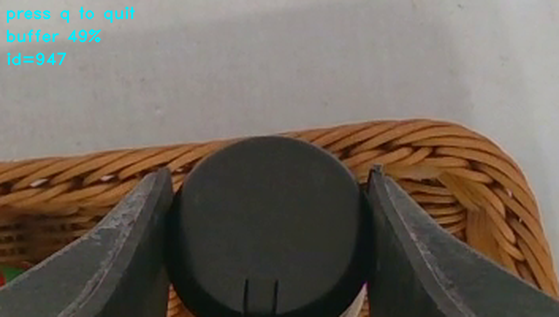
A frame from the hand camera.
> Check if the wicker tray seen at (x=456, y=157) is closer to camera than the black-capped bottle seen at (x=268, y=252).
no
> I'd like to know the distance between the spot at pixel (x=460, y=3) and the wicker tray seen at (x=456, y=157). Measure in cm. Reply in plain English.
They're about 9 cm apart.
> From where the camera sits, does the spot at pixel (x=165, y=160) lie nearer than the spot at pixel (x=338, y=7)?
yes
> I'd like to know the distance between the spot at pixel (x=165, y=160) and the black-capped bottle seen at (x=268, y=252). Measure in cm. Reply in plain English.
Close to 13 cm.
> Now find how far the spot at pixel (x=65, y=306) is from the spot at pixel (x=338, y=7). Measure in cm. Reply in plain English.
Best guess: 23 cm.
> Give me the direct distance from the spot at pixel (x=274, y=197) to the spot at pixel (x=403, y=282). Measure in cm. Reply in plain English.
Roughly 3 cm.
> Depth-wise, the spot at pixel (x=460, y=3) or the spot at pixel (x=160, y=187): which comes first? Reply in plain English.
I'd say the spot at pixel (x=160, y=187).
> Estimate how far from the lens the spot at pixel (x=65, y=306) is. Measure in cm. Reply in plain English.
Its depth is about 8 cm.
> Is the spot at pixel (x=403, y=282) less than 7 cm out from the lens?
no
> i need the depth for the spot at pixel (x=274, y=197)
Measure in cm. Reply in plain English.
The camera is 12 cm from the spot at pixel (x=274, y=197).
